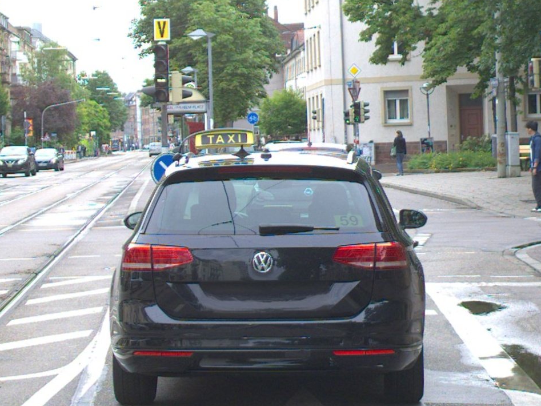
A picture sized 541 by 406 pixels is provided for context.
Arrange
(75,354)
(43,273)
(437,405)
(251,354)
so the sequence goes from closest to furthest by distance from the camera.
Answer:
1. (251,354)
2. (437,405)
3. (75,354)
4. (43,273)

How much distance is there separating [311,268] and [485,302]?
354 inches

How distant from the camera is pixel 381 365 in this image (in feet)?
33.1

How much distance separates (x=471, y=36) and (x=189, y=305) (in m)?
62.1

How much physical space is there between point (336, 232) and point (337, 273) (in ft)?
0.72

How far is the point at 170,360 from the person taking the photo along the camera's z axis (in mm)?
10142

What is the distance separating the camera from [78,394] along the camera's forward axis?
12038mm

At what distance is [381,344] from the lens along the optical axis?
10.1 metres

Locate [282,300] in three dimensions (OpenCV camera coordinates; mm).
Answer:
(63, 502, 10150)

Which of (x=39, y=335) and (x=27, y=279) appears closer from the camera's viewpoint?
(x=39, y=335)

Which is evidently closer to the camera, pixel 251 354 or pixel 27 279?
pixel 251 354

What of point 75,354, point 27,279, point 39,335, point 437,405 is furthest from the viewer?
point 27,279

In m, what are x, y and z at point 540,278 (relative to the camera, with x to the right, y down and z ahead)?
(3.04, 0.84, 22.05)

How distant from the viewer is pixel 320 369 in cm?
1007

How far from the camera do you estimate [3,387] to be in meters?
12.4

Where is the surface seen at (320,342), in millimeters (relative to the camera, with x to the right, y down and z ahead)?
(254, 706, 10022)

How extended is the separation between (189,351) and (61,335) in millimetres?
5712

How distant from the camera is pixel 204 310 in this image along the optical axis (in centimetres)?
1010

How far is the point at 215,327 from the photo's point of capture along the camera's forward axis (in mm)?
10169

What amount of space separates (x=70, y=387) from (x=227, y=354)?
2.60 m

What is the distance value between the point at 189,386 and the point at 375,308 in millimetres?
1036

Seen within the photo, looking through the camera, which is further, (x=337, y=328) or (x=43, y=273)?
(x=43, y=273)

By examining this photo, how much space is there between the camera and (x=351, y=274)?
1017 centimetres
